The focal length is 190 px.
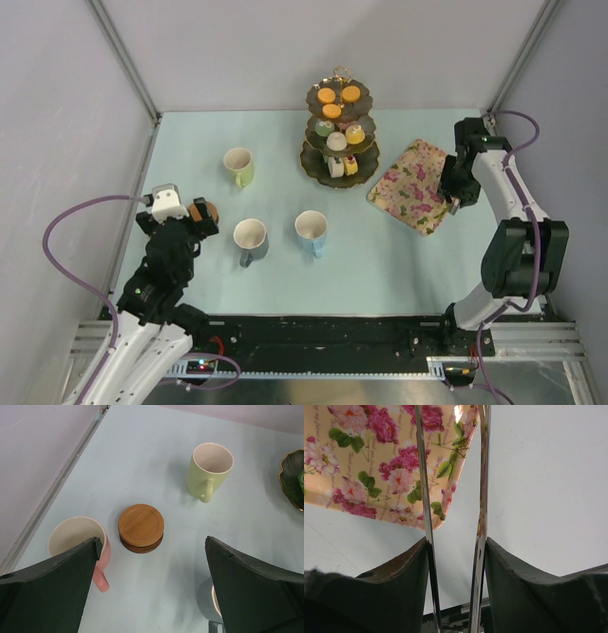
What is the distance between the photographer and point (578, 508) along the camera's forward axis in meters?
0.28

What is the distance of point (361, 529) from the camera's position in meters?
0.27

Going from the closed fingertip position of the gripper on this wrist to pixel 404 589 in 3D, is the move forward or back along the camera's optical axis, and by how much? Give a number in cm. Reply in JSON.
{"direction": "back", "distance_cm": 7.3}

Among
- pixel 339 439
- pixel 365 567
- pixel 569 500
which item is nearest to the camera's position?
pixel 339 439

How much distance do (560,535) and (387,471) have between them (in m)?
0.28

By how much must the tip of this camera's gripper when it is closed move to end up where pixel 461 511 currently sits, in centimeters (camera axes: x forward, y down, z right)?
(11.7, -3.0, 0.5)

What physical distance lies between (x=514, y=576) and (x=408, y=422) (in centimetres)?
19.6

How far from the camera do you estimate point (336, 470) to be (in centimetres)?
22.3

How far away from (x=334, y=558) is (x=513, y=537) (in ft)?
0.97

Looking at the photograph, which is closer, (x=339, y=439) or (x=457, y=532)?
(x=339, y=439)

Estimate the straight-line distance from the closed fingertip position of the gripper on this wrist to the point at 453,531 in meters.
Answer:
0.14

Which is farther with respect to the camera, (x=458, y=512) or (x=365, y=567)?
(x=365, y=567)

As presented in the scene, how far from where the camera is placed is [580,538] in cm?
30.7

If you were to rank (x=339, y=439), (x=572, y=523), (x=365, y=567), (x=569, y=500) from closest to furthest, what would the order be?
(x=339, y=439), (x=569, y=500), (x=572, y=523), (x=365, y=567)

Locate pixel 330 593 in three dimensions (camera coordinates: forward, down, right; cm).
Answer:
(3.9, 1.5, -2.7)

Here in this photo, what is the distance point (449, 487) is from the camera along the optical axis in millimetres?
237

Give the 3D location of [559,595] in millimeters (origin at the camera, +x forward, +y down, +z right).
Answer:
(44, 18, 24)

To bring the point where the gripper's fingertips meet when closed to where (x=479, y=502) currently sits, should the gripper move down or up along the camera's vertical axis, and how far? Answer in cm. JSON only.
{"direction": "up", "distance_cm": 4.1}

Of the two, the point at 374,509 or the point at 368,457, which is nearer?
the point at 368,457

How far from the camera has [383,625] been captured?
0.07 m

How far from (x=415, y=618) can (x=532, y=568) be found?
65 mm

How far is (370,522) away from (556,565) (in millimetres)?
327

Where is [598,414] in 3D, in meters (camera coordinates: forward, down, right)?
(0.209, -0.119, 0.159)

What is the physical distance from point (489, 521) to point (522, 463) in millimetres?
94

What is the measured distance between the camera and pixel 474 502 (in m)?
0.26

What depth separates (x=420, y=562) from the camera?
10.6 centimetres

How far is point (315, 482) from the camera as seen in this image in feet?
0.76
